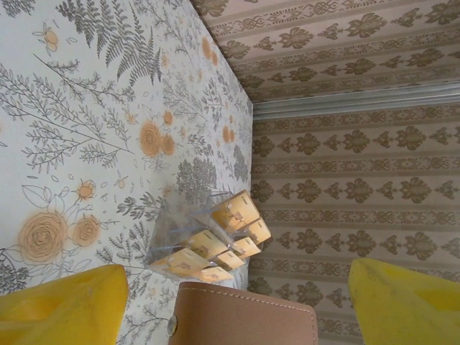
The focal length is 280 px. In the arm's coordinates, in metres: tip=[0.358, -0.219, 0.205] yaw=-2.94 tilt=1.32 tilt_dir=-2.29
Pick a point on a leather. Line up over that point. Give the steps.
Leather: at (216, 315)
Going straight down, the gripper lands: left of the image
Error right in the image ≈ 0.025 m
Error up in the image ≈ -0.022 m
Image right, in the arm's axes = (cos(yaw), sin(yaw)) = (cos(-2.94), sin(-2.94)) = (-0.980, -0.200)
Image up, in the arm's axes = (-sin(yaw), cos(yaw)) = (0.200, -0.980)
Move = error right × image right + error up × image up = 0.025 × (-0.980, -0.200) + (-0.022) × (0.200, -0.980) = (-0.029, 0.017) m
Goal = tip + move = (0.358, -0.219) + (-0.029, 0.017) = (0.329, -0.202) m
Length of the move = √((-0.029)² + 0.017²) = 0.034 m
Already lined up (within 0.02 m)? 0.034 ≥ 0.02, so no
